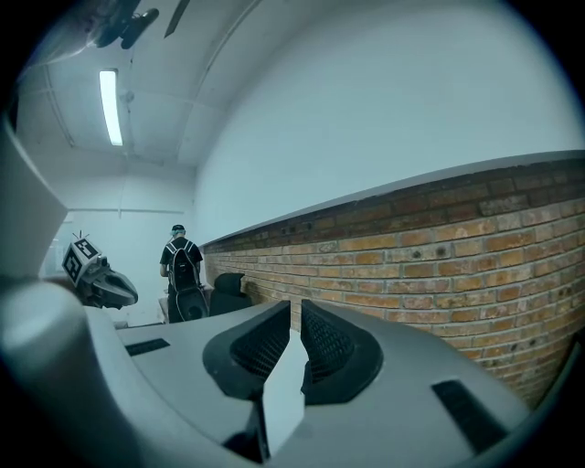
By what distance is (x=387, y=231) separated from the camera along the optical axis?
1.498 ft

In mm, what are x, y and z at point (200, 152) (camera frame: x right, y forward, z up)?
(-1749, 2101, 1571)

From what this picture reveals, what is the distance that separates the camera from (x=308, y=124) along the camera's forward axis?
513mm

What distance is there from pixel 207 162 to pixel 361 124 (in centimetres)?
213.7

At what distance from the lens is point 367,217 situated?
50.6cm

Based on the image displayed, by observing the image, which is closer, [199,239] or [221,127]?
[221,127]

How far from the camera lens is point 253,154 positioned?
31.93 inches

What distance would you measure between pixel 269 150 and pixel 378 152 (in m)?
0.575

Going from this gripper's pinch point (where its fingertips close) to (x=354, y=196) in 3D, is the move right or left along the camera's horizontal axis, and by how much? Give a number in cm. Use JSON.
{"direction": "right", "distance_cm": 22.1}

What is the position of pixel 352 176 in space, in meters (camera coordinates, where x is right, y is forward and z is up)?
(0.192, 0.407, 0.188)

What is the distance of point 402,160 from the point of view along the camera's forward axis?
11.80 inches

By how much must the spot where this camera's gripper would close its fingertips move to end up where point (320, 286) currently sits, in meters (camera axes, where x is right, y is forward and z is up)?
(0.144, 0.555, -0.206)

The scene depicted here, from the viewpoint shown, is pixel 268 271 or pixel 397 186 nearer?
pixel 397 186

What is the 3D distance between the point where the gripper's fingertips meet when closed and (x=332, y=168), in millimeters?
475

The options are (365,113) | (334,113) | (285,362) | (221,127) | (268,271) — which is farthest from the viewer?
(221,127)

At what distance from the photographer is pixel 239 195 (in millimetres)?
929

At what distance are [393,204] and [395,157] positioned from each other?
0.181 meters

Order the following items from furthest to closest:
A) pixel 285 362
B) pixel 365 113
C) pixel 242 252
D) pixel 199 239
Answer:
1. pixel 199 239
2. pixel 242 252
3. pixel 285 362
4. pixel 365 113

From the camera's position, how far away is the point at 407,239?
1.338 feet

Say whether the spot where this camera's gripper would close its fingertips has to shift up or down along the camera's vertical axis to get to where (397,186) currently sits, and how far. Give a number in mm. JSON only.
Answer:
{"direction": "up", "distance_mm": 205}

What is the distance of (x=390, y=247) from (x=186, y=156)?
335.1 centimetres

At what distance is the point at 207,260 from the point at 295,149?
2.441 meters

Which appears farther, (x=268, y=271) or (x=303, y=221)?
(x=268, y=271)

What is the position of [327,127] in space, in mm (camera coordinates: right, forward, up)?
(136, 453, 421)

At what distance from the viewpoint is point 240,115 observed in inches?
39.46

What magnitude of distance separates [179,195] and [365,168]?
10.557 feet

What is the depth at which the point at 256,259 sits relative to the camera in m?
1.057
